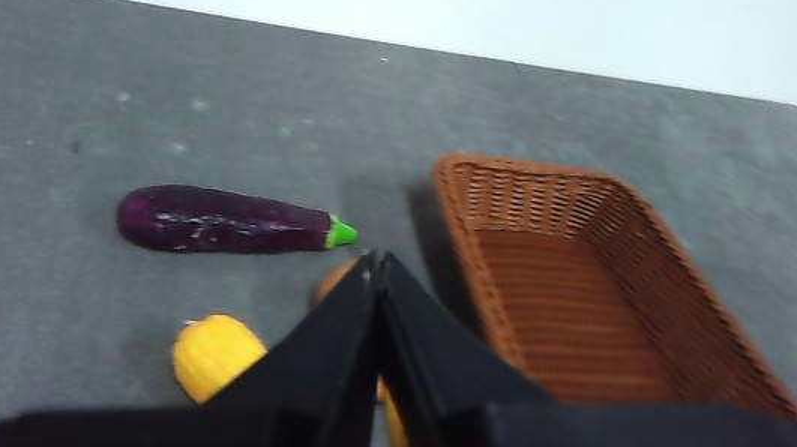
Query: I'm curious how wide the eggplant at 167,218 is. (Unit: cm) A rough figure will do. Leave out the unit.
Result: 4
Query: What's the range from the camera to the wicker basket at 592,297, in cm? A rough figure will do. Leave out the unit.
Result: 54
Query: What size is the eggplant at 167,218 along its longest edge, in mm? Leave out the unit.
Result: 153
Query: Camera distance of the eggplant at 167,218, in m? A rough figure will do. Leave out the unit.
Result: 0.45
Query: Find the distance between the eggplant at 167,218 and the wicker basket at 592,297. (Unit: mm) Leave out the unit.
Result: 331
